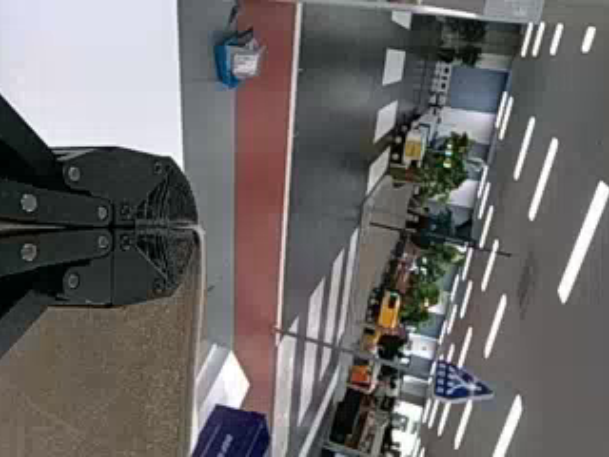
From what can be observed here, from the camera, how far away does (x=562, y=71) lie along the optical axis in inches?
241.96

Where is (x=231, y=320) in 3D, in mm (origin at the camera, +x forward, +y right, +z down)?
(2990, -515, 659)

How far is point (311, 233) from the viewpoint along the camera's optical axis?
14.791 feet

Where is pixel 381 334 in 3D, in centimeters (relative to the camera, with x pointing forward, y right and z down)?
(990.0, 188.3, 256.6)

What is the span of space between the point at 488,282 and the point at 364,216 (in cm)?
332.1

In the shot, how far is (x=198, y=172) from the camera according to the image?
2247 mm

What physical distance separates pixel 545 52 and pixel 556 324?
20.656 ft

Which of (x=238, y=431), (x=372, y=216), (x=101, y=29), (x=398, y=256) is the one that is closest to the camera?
(x=101, y=29)

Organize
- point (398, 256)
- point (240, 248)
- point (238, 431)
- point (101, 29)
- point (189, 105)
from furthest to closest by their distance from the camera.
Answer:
point (398, 256), point (240, 248), point (238, 431), point (189, 105), point (101, 29)

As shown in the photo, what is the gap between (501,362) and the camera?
6.061 m

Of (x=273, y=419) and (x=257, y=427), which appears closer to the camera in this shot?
(x=257, y=427)

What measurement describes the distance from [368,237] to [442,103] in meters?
7.431

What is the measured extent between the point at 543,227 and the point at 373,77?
10.340 ft

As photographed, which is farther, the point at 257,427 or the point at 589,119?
the point at 589,119

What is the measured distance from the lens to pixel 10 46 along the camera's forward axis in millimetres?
441

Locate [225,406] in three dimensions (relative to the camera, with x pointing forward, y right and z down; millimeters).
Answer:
(2536, -473, 1079)

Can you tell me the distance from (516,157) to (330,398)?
246.75 inches

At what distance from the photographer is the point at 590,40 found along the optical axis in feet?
16.346

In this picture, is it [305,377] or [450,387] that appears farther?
[305,377]

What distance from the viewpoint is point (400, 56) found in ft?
23.868

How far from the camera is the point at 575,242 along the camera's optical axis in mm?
4061

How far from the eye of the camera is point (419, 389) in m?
10.242

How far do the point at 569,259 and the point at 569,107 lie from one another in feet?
8.299
